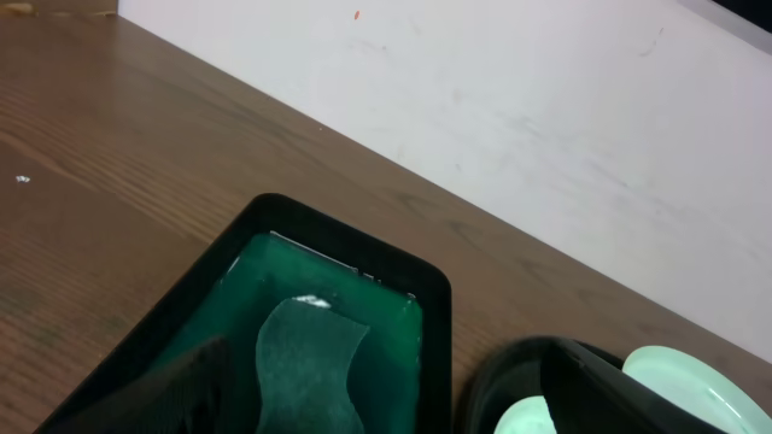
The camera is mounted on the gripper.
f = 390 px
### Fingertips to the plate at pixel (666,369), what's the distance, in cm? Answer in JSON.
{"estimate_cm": 44.4}

